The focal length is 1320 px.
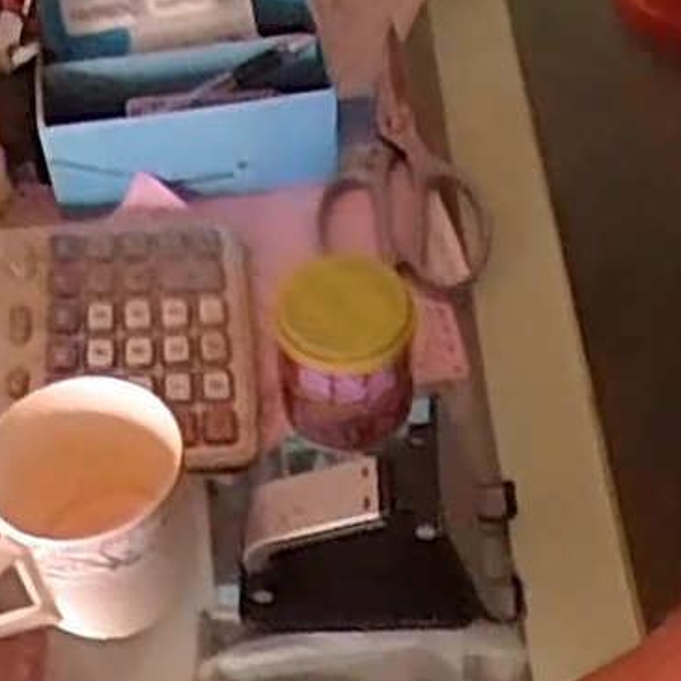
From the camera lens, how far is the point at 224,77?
28.50 inches

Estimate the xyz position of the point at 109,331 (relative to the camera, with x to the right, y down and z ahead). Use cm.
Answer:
(-11.5, -0.5, 65.2)

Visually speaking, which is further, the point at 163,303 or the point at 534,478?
the point at 534,478

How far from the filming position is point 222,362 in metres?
0.65

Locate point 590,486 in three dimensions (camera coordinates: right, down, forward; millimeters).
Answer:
(143, 83, 764)

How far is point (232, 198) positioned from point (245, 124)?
44 mm

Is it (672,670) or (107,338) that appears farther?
(107,338)

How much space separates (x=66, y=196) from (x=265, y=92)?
0.12 m

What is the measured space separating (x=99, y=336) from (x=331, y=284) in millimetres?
133

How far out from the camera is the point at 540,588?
2.543 feet

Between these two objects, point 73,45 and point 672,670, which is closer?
point 672,670

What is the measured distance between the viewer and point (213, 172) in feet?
2.36

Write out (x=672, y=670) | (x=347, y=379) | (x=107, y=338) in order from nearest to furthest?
1. (x=672, y=670)
2. (x=347, y=379)
3. (x=107, y=338)

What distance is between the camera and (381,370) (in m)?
0.59

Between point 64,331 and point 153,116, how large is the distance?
131 millimetres

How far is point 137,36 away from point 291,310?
9.85 inches

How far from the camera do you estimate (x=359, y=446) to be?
2.121 ft

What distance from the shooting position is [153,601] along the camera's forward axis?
1.780 feet

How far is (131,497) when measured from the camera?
0.62 meters

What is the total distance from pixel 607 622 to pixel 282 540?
29.2 centimetres

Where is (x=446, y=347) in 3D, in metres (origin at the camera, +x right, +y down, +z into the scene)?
(0.055, 0.004, 0.680)

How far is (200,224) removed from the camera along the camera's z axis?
2.336ft

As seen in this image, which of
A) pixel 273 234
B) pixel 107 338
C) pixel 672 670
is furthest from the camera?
pixel 273 234
